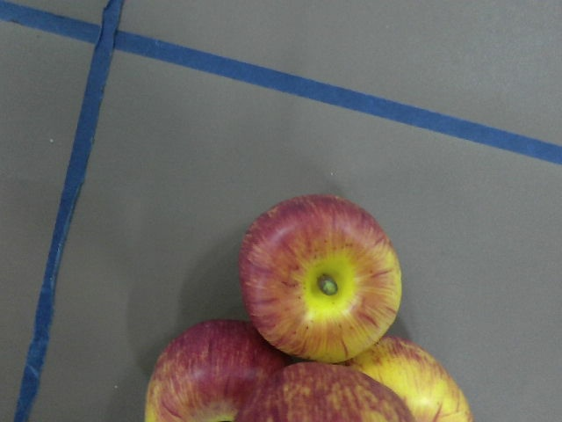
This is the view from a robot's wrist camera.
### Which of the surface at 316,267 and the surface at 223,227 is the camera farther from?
The surface at 223,227 is farther.

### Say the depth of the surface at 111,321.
Its depth is about 0.214 metres.

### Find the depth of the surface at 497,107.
Somewhere near 0.215 metres.

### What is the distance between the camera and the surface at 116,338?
Approximately 0.215 metres.

